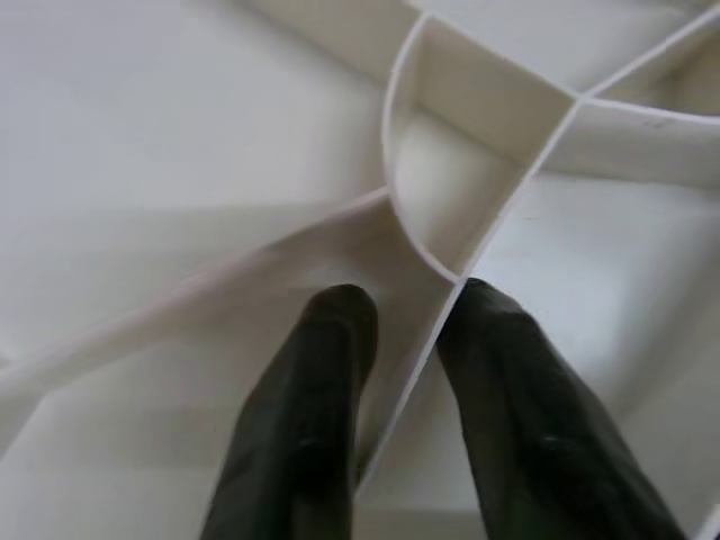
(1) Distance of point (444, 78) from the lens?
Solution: 9 centimetres
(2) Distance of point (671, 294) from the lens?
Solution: 10 centimetres
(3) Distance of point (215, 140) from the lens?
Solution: 11 centimetres
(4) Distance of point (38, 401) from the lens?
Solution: 11 centimetres
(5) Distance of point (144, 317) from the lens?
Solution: 10 centimetres
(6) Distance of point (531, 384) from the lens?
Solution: 6 centimetres
